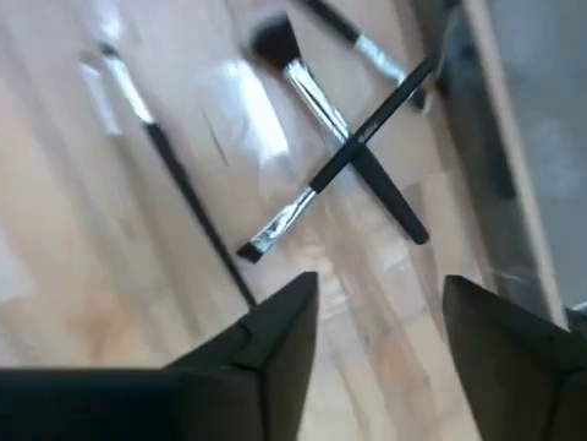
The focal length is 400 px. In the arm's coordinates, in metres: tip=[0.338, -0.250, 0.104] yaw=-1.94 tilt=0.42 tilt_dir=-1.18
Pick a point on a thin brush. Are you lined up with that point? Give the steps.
Thin brush: at (256, 246)
Spot straight below the gripper: (298, 241)
Error right in the picture ≈ -0.023 m
Error up in the picture ≈ -0.002 m
Picture right, in the arm's axes = (cos(yaw), sin(yaw)) = (cos(-1.94), sin(-1.94)) = (-0.361, -0.933)
Picture up, in the arm's axes = (-sin(yaw), cos(yaw)) = (0.933, -0.361)
Move = error right × picture right + error up × picture up = -0.023 × (-0.361, -0.933) + (-0.002) × (0.933, -0.361) = (0.006, 0.022) m
New position = tip + move = (0.338, -0.250) + (0.006, 0.022) = (0.344, -0.228) m
Length of the move = √(0.006² + 0.022²) = 0.023 m
Lined up (within 0.02 m)? 0.023 ≥ 0.02, so no
